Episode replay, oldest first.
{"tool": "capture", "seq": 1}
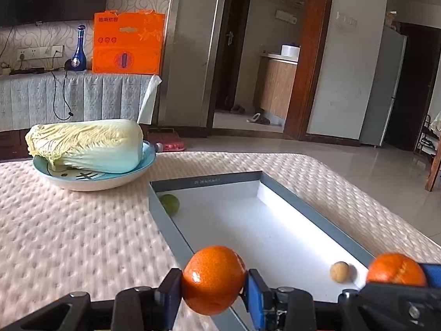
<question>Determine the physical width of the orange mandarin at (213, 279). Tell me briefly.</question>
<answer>The orange mandarin at (213, 279) is roughly 3.0 cm across.</answer>
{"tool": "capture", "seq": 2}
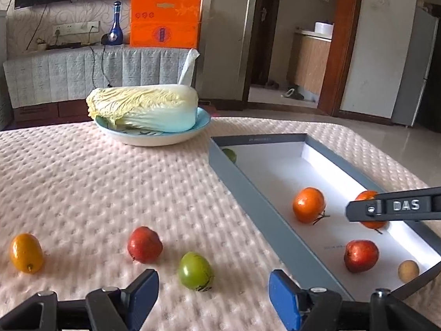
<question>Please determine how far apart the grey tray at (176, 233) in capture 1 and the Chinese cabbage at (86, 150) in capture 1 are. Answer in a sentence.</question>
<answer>The actual distance between the grey tray at (176, 233) in capture 1 and the Chinese cabbage at (86, 150) in capture 1 is close to 22.4 cm.</answer>
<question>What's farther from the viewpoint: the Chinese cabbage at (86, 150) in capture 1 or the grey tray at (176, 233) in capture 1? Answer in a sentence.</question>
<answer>Measured from the camera, the farther of the Chinese cabbage at (86, 150) in capture 1 and the grey tray at (176, 233) in capture 1 is the Chinese cabbage.</answer>
